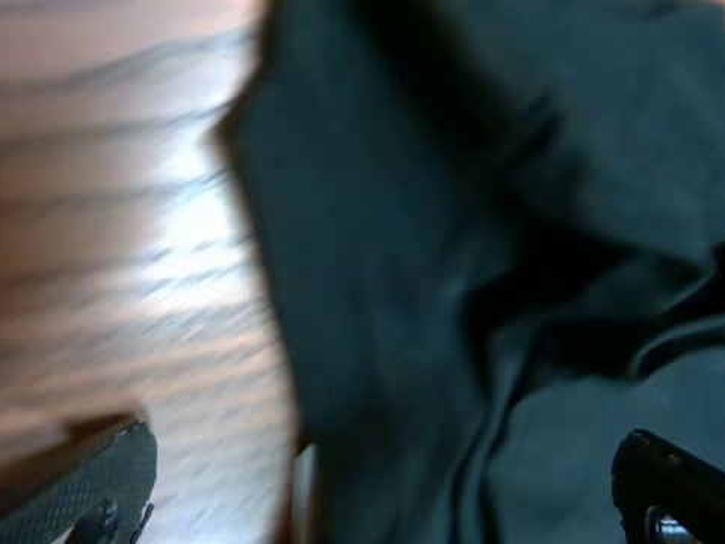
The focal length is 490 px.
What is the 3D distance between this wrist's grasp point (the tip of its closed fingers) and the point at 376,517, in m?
0.04

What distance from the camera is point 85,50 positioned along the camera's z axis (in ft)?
0.28

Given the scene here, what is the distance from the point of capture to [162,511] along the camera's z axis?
4.02 inches

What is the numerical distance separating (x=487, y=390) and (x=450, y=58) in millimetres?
84

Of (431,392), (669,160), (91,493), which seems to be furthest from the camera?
(669,160)

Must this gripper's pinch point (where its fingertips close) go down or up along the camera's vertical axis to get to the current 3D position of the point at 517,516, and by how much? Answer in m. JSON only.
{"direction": "down", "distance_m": 0.037}

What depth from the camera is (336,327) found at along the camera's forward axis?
0.11 m

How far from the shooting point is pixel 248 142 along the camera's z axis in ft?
0.33

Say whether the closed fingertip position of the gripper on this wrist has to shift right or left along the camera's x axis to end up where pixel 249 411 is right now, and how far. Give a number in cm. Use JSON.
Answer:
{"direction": "left", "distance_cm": 2.8}

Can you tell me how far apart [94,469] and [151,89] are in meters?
0.07

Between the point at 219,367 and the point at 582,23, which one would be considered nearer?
the point at 219,367

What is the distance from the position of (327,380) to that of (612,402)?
0.10 metres

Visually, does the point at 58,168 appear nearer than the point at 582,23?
Yes

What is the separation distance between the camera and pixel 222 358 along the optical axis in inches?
4.08

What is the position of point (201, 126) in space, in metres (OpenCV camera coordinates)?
(-0.031, -0.028, 0.095)

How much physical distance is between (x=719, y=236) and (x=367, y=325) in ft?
0.51

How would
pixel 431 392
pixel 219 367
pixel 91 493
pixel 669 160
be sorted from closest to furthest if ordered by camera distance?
pixel 91 493, pixel 219 367, pixel 431 392, pixel 669 160

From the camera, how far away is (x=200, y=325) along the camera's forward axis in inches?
3.96

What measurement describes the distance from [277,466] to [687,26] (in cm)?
19.0

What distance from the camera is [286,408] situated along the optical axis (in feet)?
0.37

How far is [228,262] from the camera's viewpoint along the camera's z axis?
0.10m

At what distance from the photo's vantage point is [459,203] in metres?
0.12

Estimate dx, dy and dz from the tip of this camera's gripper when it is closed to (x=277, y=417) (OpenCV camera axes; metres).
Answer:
(-0.023, -0.001, 0.016)

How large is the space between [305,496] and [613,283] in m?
0.11

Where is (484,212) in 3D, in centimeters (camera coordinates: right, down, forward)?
(3.2, -1.6, 12.9)

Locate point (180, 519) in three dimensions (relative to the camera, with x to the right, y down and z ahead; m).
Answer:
(-0.038, 0.052, 0.104)
